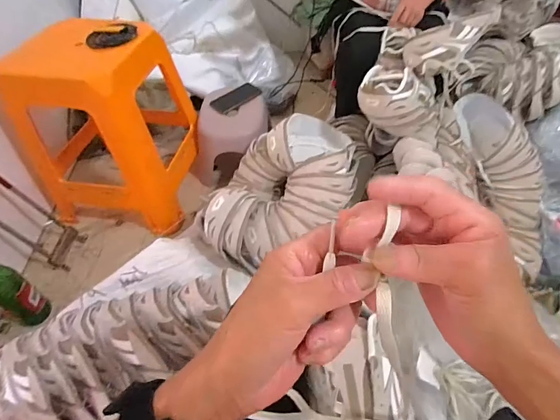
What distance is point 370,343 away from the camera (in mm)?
447

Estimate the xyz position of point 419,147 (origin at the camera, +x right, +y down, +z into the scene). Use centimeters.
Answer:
(33.0, -14.9, 84.1)

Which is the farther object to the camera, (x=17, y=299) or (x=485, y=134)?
(x=485, y=134)

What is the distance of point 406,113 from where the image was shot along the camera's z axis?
0.831m

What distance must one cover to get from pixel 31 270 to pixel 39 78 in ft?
1.628

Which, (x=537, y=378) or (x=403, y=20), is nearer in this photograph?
(x=537, y=378)

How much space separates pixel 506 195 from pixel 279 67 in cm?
98.1

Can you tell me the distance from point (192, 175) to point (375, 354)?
86.1cm

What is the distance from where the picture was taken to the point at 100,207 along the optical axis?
1.140m

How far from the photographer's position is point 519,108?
1.066 metres

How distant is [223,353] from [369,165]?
99.9 centimetres

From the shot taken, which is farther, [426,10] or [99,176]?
[99,176]

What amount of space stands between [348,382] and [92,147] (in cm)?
106.3

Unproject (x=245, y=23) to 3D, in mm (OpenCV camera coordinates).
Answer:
(-133, -728, 1391)

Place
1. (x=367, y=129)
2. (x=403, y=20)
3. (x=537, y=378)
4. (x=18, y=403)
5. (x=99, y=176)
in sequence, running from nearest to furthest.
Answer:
(x=537, y=378), (x=18, y=403), (x=403, y=20), (x=367, y=129), (x=99, y=176)

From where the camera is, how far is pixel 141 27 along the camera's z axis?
0.883m

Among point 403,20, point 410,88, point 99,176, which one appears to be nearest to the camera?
point 410,88

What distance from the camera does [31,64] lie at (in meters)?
0.839

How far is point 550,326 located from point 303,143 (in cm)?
66.7

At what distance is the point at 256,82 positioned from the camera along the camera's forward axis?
4.819 ft

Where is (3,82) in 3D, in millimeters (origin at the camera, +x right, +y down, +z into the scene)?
(-616, -289, 847)

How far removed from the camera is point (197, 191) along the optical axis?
1.150m

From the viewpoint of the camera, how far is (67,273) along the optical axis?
993 mm
